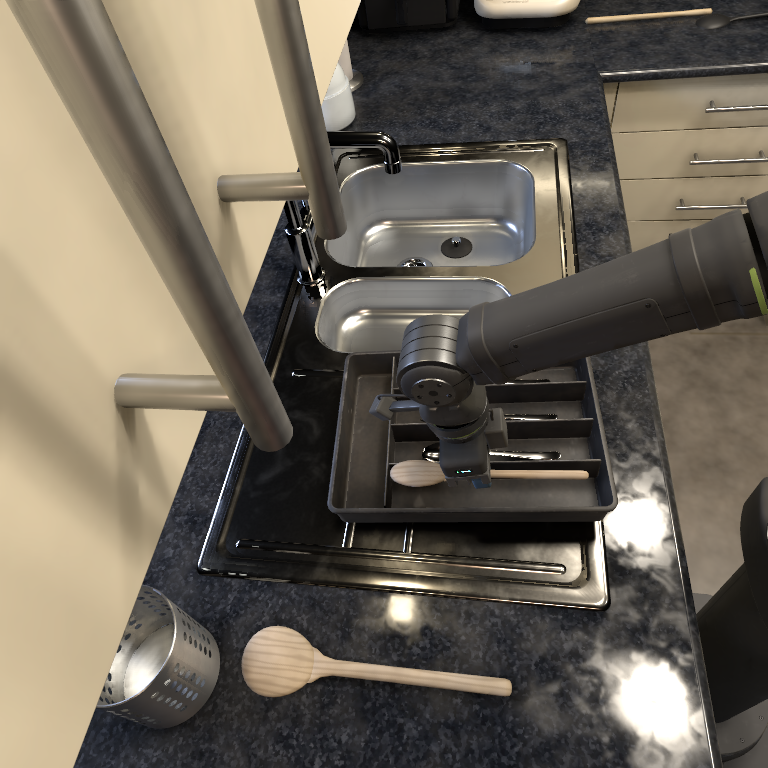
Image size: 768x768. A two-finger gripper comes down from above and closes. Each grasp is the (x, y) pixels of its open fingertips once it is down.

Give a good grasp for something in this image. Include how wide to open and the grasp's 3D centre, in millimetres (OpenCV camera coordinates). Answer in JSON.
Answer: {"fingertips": [[171, 630], [197, 619]], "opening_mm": 29, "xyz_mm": [-214, 259, 642]}

